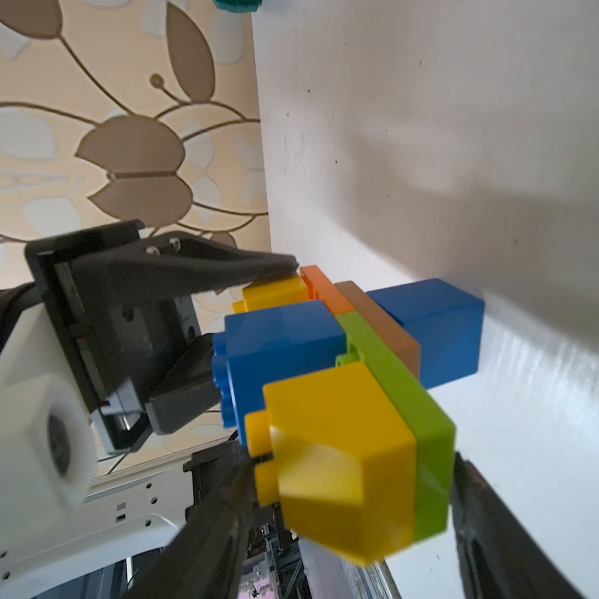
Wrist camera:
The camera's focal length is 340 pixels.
Prompt: Tap the blue brick at 439,313 on its side farthest from the yellow brick at 342,438. Does it scoot right or left as the camera sees it?
A: right B: left
Response: B

Prompt: If an outpainting tool extended the scene outward past the yellow brick at 342,438, away from the blue brick at 439,313, which border would grow, left or right?
A: right B: left
Response: B

